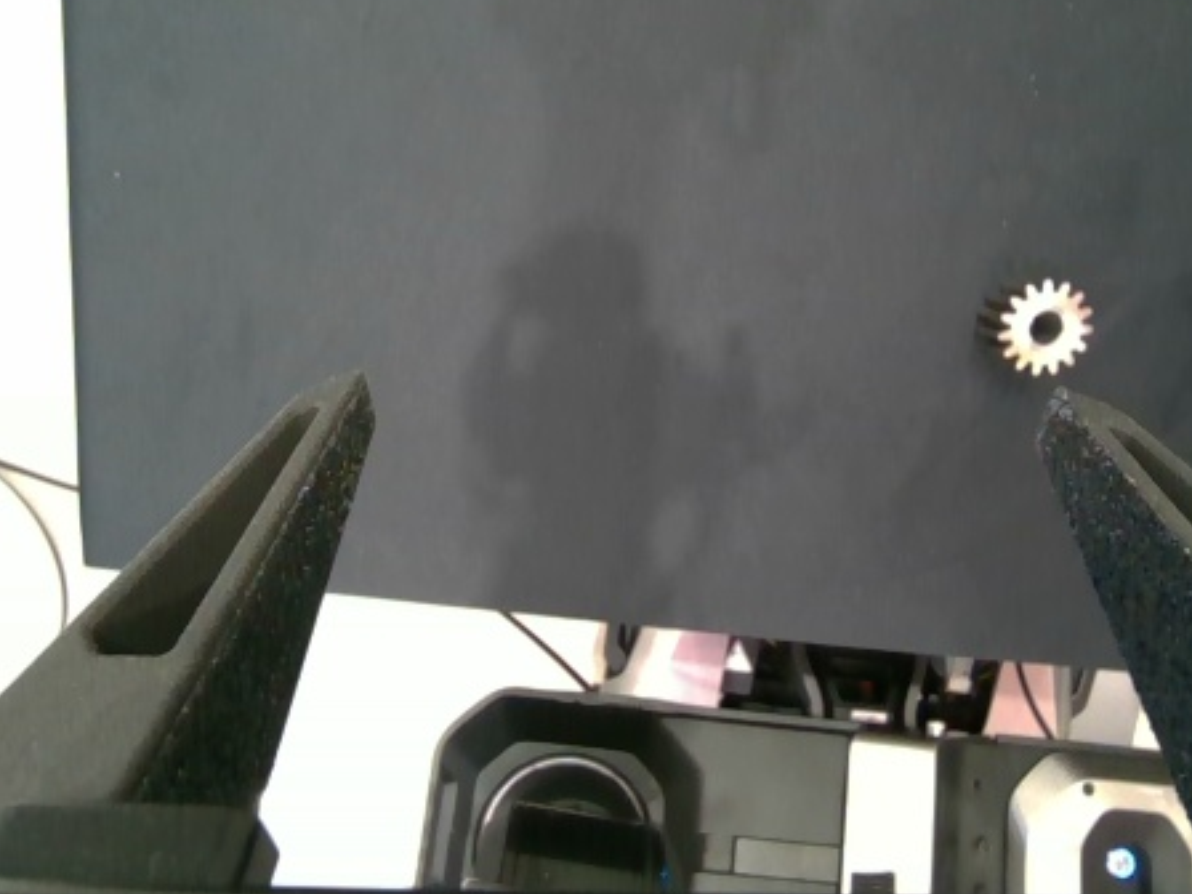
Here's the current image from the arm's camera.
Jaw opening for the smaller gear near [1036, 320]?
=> ~42 mm.
